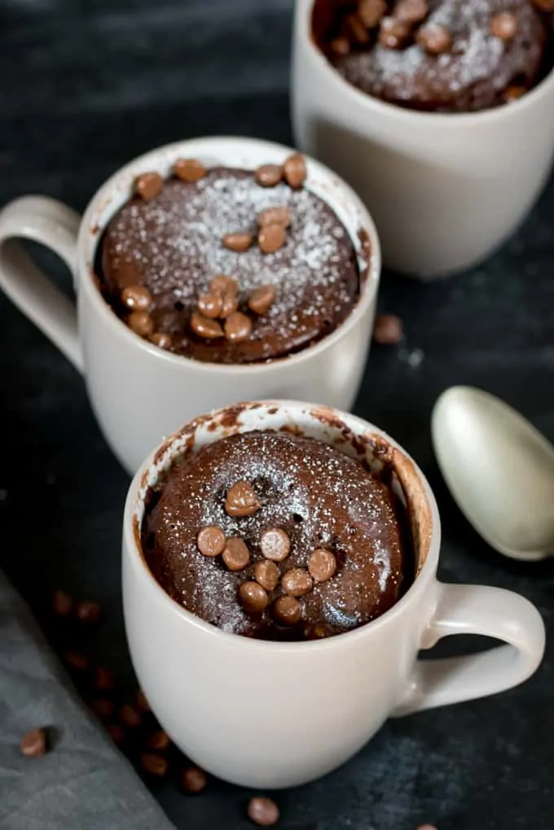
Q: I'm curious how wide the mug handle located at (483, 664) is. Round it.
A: 3 cm
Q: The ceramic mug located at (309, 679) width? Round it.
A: 10 cm
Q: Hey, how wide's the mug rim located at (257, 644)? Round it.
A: 9 cm
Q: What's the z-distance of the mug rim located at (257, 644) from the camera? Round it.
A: 49 cm
